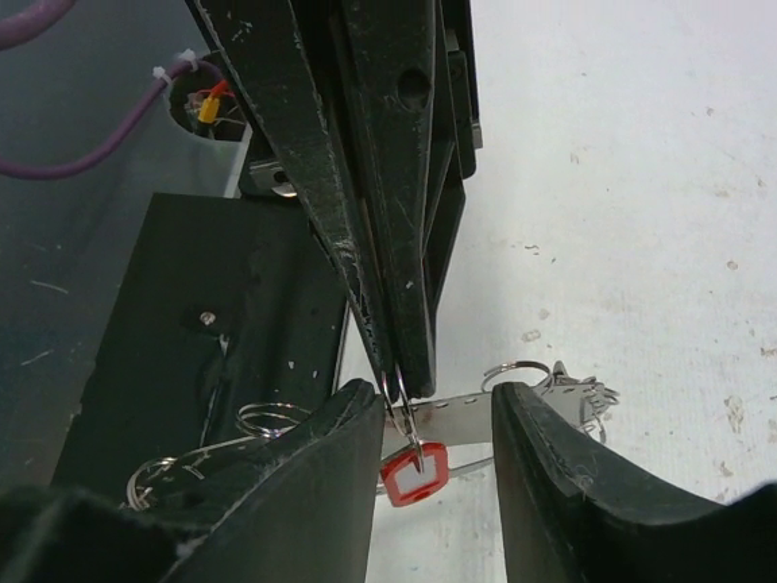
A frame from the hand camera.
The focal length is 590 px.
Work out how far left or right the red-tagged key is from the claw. 0.8cm left
